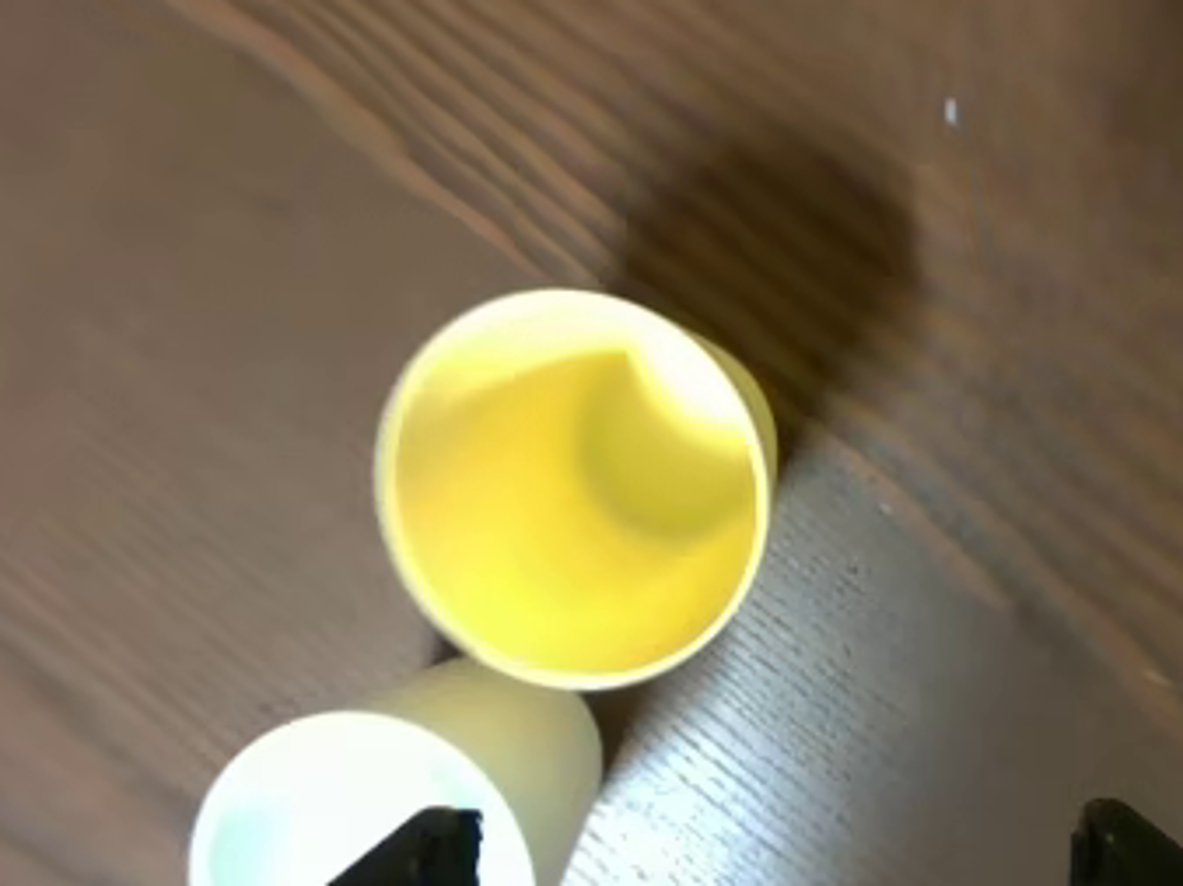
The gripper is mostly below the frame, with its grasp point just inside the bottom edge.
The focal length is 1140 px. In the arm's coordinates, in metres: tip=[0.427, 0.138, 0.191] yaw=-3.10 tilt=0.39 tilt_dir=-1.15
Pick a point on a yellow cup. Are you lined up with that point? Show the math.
Yellow cup: pixel (579, 435)
Where the gripper would land: (858, 518)
Offset right in the picture ~ -0.072 m
Offset up in the picture ~ 0.020 m
Picture right, in the arm's axes = (cos(yaw), sin(yaw)) = (cos(-3.10), sin(-3.10)) = (-0.999, -0.042)
Picture up, in the arm's axes = (-sin(yaw), cos(yaw)) = (0.042, -0.999)
Move = offset right * picture right + offset up * picture up = -0.072 * (-0.999, -0.042) + 0.020 * (0.042, -0.999) = (0.073, -0.017) m
Target = tip + move = (0.427, 0.138) + (0.073, -0.017) = (0.500, 0.121) m
Distance to move = sqrt(0.073**2 + (-0.017)**2) = 0.075 m
Lined up (within 0.02 m)? 0.075 >= 0.02, so no
